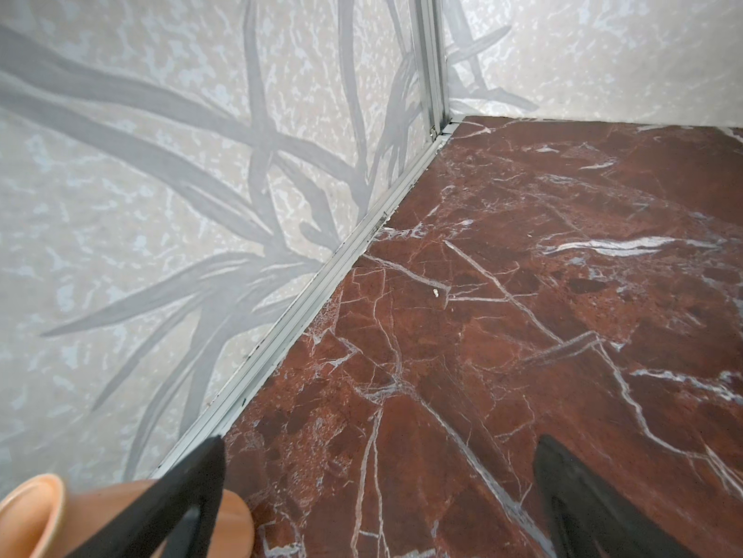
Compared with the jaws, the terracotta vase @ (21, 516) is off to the left.
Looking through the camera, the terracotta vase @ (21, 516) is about 0.13 meters away.
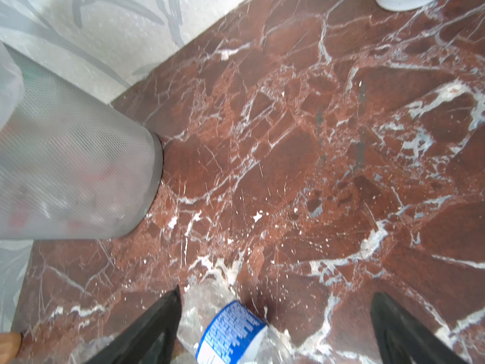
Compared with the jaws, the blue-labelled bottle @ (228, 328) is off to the left.
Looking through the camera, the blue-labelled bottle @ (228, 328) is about 0.19 meters away.
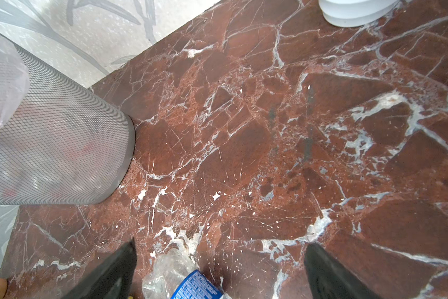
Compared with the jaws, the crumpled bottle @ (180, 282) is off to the left.
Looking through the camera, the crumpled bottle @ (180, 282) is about 0.20 meters away.
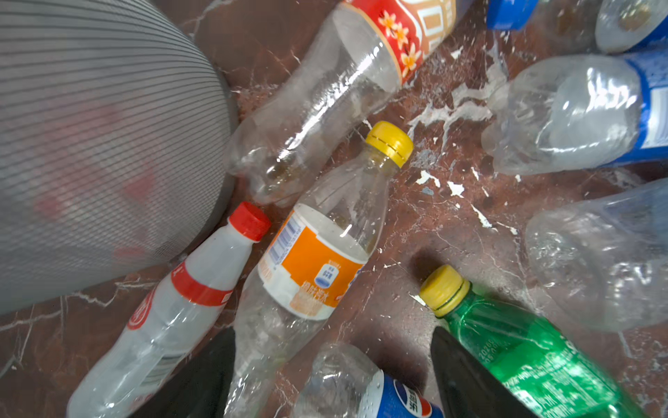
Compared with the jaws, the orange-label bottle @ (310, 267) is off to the left.
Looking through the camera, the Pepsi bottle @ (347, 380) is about 0.15 meters away.
